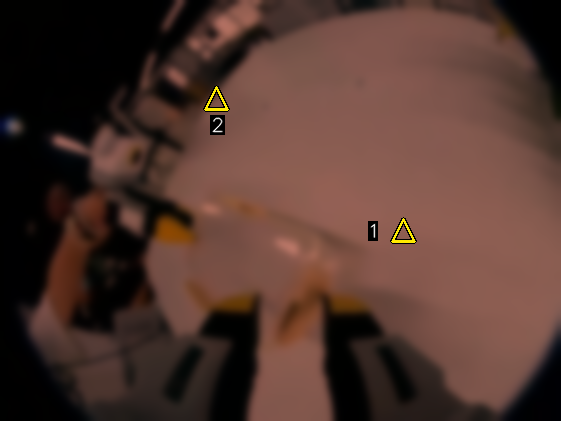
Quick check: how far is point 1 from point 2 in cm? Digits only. 86.1
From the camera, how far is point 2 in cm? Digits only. 67.3
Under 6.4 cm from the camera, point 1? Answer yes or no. No
